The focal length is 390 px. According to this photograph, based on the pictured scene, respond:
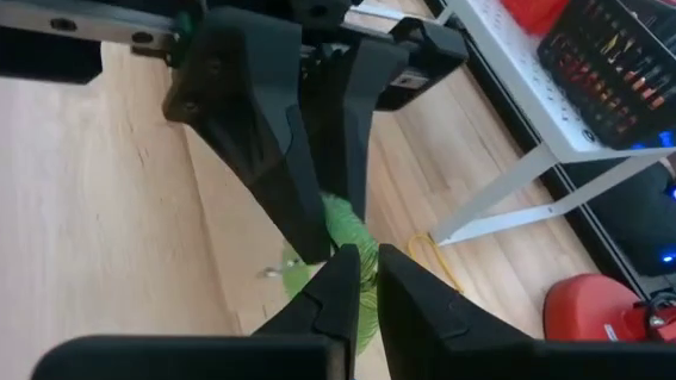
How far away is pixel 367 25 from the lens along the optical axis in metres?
0.466

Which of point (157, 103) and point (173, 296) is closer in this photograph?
point (173, 296)

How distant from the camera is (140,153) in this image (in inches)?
9.84

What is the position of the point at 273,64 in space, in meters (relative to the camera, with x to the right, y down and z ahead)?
(-0.020, -0.039, 0.119)

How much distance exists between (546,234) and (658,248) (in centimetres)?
221.1

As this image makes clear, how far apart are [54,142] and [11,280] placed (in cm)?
8.6

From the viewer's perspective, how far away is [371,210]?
31.2 cm

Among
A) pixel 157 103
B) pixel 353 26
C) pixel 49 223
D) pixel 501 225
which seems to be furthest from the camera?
pixel 501 225

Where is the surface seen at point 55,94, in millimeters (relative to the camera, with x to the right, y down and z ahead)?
(-181, -61, 245)

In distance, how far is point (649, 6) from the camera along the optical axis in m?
0.281

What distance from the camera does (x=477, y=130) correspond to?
0.450 meters

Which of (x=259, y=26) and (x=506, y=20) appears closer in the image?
(x=259, y=26)

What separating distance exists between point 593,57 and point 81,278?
312mm

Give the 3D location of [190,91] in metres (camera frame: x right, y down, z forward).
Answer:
(-0.050, -0.033, 0.129)

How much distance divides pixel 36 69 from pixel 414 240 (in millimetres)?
262

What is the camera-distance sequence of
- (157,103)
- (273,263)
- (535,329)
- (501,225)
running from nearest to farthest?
(273,263)
(157,103)
(535,329)
(501,225)

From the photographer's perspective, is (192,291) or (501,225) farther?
(501,225)

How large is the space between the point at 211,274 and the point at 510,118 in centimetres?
40.9

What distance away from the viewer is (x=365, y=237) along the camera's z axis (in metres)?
0.118

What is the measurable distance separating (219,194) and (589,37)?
0.249 metres

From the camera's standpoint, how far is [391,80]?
5.99 inches

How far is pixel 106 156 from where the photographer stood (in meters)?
0.238

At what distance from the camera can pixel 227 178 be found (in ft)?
0.881
